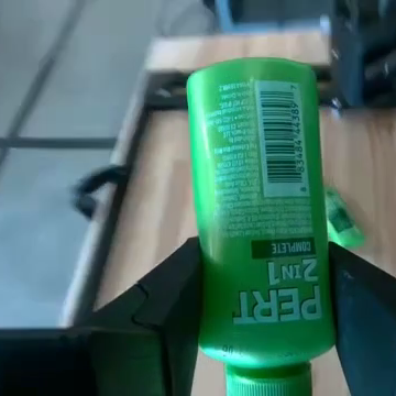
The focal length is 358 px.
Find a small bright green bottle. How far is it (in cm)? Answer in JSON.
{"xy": [260, 187], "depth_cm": 8.9}
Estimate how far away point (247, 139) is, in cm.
9.0
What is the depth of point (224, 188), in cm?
9.0
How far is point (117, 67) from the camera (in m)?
2.198
